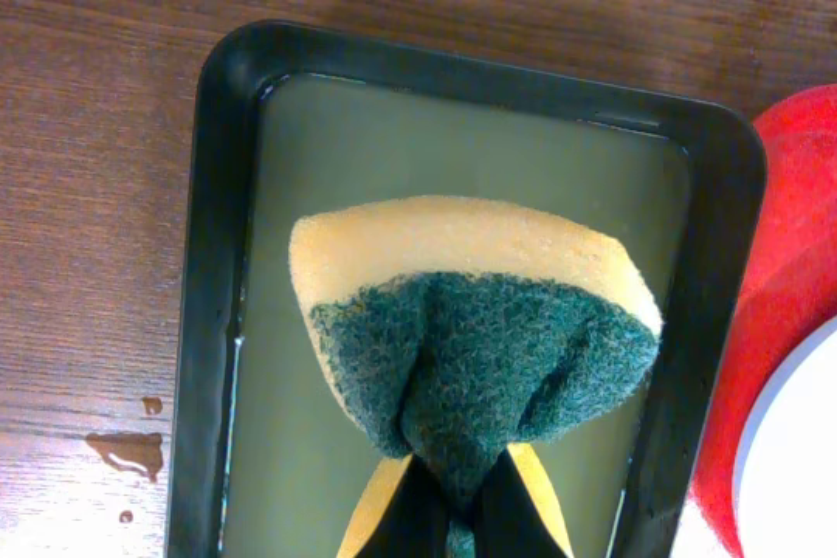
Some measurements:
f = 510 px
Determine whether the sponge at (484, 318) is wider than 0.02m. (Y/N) Y
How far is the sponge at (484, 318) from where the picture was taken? approx. 6.8cm
